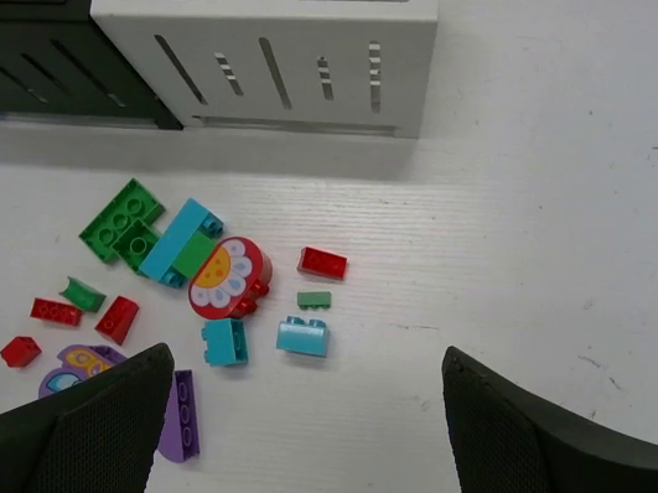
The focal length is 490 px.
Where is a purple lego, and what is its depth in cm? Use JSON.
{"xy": [179, 445], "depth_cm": 33.3}
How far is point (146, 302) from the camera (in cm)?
37.9
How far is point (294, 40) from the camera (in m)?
0.267
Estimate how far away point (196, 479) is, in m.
0.360
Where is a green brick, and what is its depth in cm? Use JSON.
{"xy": [200, 247], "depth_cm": 34.6}
